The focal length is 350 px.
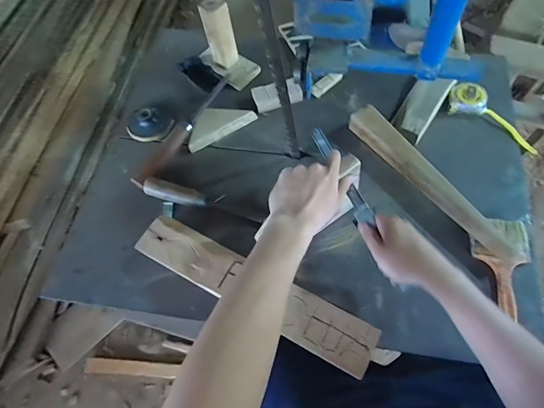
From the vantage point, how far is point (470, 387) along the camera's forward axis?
1.697ft

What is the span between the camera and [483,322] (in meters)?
0.372

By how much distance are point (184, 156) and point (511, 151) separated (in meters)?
0.619

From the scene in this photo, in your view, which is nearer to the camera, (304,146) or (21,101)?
(304,146)

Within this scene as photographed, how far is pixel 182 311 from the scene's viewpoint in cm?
55.3

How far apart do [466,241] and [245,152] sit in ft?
1.391

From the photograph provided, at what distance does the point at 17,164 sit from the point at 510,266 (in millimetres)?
1473

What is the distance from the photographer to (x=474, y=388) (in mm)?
513

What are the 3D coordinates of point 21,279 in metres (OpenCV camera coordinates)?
(-0.826, 0.250, 1.245)

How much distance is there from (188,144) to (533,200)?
1426 millimetres

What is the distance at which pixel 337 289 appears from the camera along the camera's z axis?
1.835 ft

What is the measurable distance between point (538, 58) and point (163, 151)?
1098mm

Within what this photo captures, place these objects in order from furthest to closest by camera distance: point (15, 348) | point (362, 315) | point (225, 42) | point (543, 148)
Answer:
point (543, 148), point (15, 348), point (225, 42), point (362, 315)

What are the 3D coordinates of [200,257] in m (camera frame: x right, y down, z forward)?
(-0.110, 0.084, 0.564)

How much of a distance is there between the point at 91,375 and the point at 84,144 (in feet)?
2.715

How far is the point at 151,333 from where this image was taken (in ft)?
4.080

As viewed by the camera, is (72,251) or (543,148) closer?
(72,251)

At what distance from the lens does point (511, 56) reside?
1.023 m

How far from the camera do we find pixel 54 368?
1.223 meters

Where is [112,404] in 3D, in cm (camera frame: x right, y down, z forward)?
(-50.5, 64.0, 117.1)

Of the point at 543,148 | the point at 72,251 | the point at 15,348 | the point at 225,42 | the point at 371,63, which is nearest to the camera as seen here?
the point at 371,63

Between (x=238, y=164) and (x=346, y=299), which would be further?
(x=238, y=164)

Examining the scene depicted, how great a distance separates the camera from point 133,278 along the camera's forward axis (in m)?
0.606
